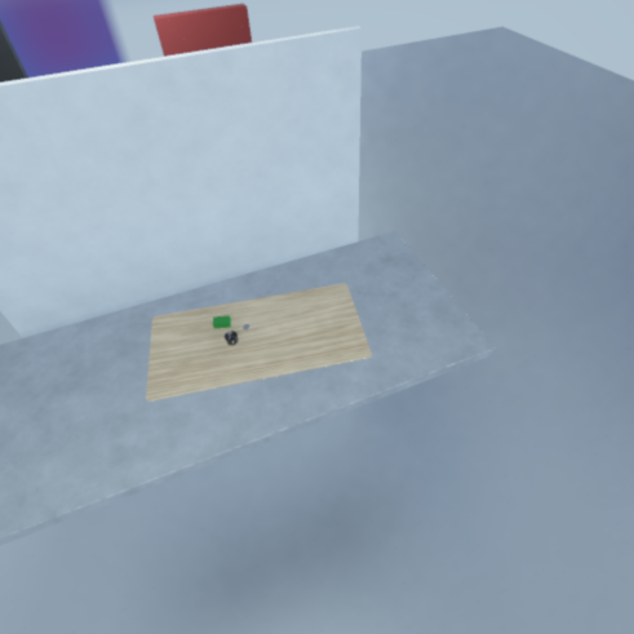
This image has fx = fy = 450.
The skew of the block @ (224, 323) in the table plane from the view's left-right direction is 4°.
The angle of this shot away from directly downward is 42°.
